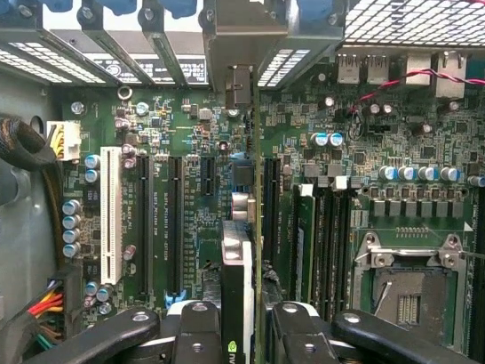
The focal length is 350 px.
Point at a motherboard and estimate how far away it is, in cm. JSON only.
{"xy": [372, 182], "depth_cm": 22.9}
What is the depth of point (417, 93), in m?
0.22
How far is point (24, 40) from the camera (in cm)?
12.6
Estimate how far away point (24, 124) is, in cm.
18.4
